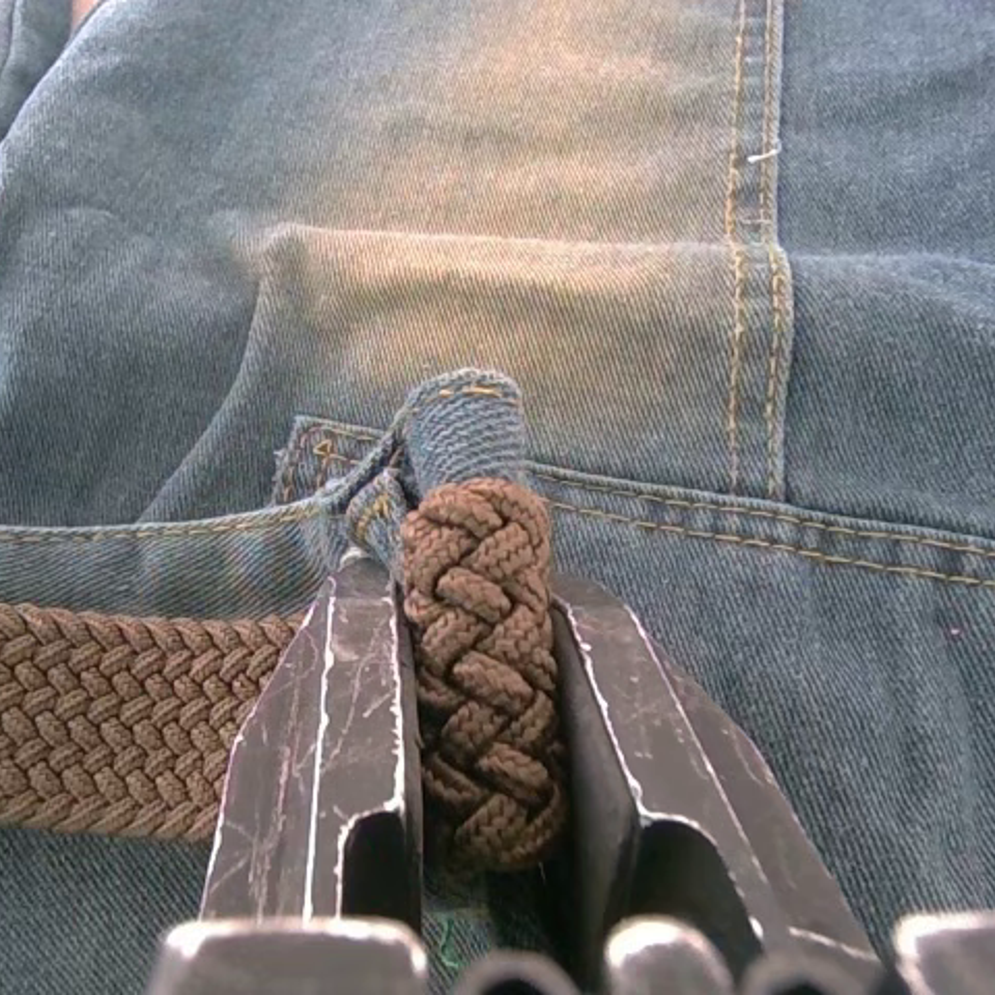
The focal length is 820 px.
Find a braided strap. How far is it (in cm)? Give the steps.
Location: (475, 539)
Opposite edges: (471, 482), (495, 867)
Span in the image = sqrt((495 - 471)**2 + (867 - 482)**2) = 386 px
Physical span ~ 3.5 cm
Distance = focal length * physical span / span in the image = 820 * 3.5 / 386 = 7.4 cm
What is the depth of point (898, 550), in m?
0.13
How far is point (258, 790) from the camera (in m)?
0.06
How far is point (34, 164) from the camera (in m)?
0.18
